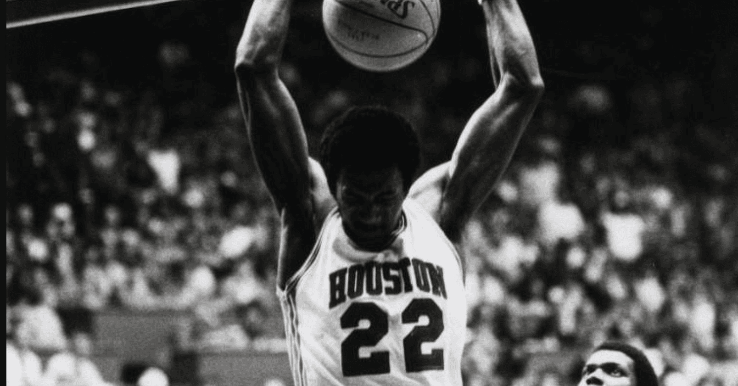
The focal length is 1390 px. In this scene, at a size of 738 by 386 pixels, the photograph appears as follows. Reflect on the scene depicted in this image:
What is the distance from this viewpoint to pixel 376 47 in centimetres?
467

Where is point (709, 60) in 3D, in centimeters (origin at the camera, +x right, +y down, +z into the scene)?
(475, -184, 1941)

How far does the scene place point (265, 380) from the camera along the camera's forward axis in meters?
13.0

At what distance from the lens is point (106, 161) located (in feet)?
48.1

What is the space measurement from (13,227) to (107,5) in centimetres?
865

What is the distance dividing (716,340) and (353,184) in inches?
459

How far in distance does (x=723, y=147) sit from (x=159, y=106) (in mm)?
7478

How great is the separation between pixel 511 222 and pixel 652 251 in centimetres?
168

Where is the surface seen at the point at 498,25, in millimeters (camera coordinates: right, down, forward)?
(424, -549, 4574)

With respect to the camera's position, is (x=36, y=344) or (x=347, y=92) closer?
(x=36, y=344)

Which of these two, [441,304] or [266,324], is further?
[266,324]

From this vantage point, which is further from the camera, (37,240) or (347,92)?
(347,92)

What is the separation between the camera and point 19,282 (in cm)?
1252

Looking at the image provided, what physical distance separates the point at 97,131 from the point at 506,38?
36.8 feet

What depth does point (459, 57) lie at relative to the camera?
1925 centimetres

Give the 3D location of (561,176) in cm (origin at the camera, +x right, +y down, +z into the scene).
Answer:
(240, -21, 1728)

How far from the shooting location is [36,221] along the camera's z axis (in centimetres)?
1362

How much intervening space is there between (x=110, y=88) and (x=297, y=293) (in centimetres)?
1241

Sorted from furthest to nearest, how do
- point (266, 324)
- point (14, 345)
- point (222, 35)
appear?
point (222, 35), point (266, 324), point (14, 345)

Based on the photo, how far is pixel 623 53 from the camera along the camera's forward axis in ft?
63.2

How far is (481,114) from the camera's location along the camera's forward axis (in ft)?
14.9

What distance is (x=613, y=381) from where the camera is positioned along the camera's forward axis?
5543mm

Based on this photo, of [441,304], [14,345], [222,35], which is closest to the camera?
[441,304]
